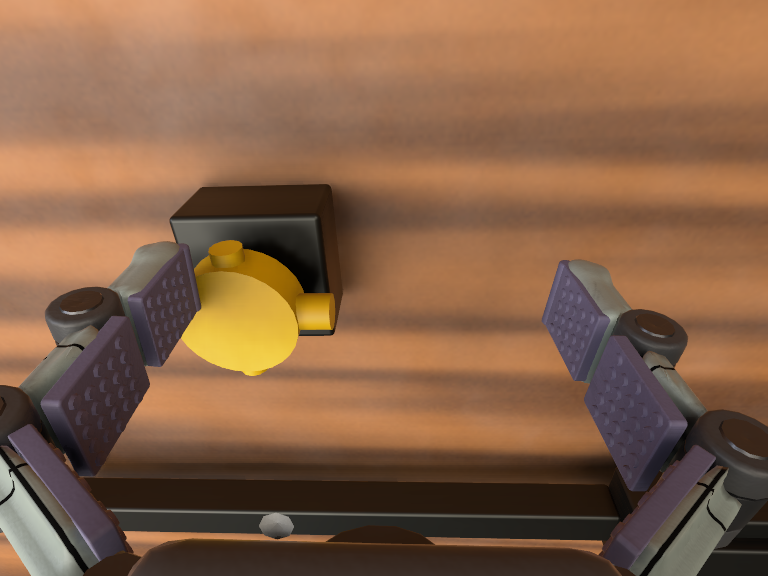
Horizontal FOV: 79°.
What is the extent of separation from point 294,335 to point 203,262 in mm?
37

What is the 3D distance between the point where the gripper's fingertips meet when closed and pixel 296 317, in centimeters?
2.8

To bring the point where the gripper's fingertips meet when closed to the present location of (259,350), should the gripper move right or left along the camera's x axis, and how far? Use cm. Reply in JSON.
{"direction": "left", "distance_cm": 3.8}

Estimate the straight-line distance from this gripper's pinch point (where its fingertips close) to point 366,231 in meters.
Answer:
0.05

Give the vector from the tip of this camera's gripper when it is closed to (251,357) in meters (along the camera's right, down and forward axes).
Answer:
(-0.041, 0.025, 0.014)

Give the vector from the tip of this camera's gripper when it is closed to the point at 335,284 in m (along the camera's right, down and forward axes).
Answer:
(-0.016, 0.001, 0.043)

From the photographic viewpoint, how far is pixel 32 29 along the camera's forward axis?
0.500 feet

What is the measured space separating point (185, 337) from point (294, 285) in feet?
0.13

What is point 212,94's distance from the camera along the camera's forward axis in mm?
161

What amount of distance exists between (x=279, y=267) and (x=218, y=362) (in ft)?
0.13

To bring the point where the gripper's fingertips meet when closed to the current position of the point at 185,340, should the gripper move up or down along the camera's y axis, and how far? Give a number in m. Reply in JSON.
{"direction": "down", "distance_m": 0.019}

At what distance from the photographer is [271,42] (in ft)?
0.50

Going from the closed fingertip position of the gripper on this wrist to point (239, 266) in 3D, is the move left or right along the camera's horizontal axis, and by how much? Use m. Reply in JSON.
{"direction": "left", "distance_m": 0.040}

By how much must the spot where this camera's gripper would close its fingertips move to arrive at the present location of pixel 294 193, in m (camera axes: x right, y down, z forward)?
(-0.030, -0.032, 0.029)

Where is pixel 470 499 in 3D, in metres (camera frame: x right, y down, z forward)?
(0.045, 0.111, 0.243)

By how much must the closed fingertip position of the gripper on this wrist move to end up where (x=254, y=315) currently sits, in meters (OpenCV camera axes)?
(-0.038, 0.011, 0.005)

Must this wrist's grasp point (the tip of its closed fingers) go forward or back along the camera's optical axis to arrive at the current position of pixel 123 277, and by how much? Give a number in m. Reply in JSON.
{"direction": "back", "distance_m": 0.025}

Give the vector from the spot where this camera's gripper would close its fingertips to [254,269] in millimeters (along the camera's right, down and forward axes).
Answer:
(-36, -4, 0)

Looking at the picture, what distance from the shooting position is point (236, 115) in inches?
6.49

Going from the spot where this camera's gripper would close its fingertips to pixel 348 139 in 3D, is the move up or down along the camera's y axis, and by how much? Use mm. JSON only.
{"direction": "up", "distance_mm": 52}
